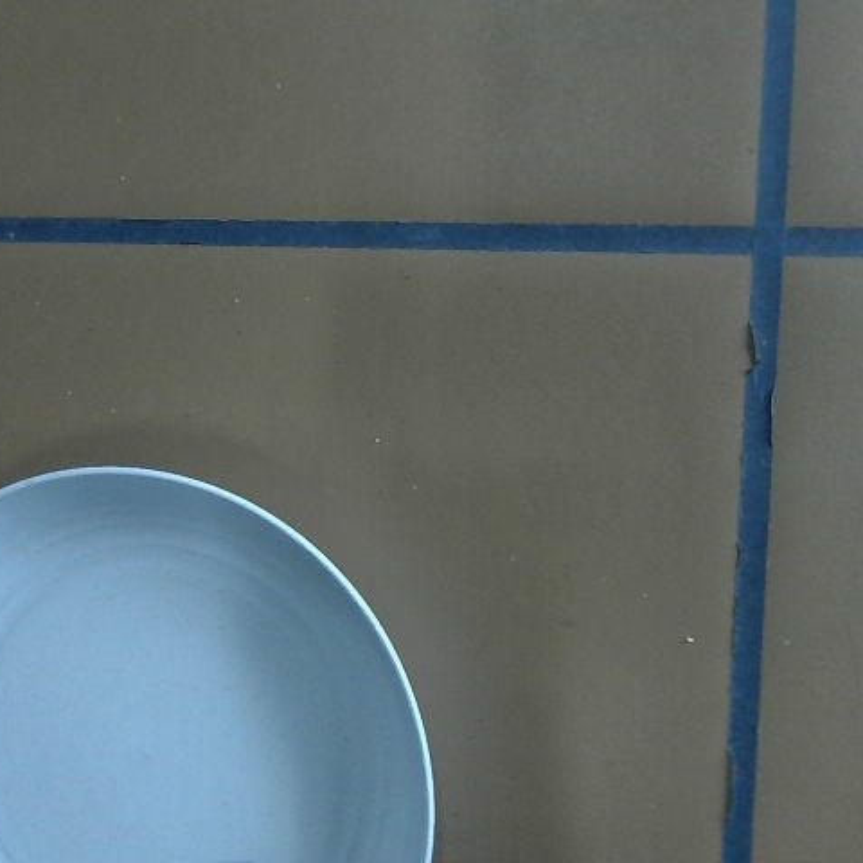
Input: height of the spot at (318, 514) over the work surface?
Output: 0.0 cm
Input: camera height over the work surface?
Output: 30.5 cm
